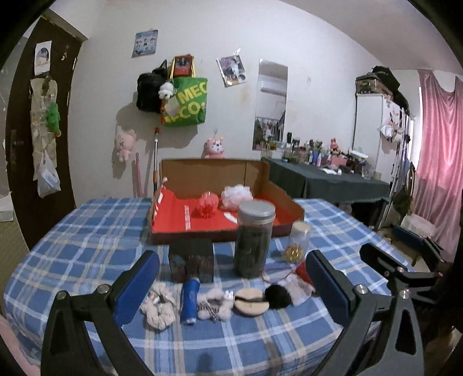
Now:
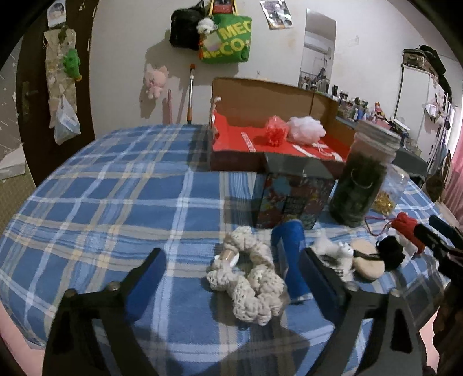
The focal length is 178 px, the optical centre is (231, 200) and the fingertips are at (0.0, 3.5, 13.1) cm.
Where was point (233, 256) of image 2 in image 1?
[154, 298]
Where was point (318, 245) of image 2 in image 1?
[208, 293]
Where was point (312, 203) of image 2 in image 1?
[203, 268]
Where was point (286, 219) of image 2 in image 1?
[190, 277]
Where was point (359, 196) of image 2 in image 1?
[245, 258]
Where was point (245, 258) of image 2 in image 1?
[164, 299]
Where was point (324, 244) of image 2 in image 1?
[214, 292]
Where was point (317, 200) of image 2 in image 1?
[206, 265]
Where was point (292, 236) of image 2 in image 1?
[188, 288]
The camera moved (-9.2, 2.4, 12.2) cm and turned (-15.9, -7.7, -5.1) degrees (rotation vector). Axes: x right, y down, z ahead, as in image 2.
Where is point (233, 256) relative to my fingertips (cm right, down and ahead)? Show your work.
Same point in image 1: (154, 298)
Lens distortion: too large to triangulate
Estimated depth ≈ 13.3 cm
Right of the camera ≈ 0.1 cm
Down from the camera ≈ 4.4 cm
Offset = (right, down, depth) − fingertips = (0.1, 4.4, 13.3) − (0.0, 3.5, 13.1) = (0.1, 0.9, 0.2) cm
Between the fingers? yes
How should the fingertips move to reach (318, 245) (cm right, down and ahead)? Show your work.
Same point in image 1: (208, 293)
Lens distortion: too large to triangulate
Estimated depth ≈ 15.1 cm
Right of the camera ≈ 8.3 cm
Down from the camera ≈ 4.3 cm
Offset = (right, down, depth) − fingertips = (8.3, 4.3, 15.1) − (0.0, 3.5, 13.1) = (8.3, 0.8, 2.0) cm
Between the fingers? no
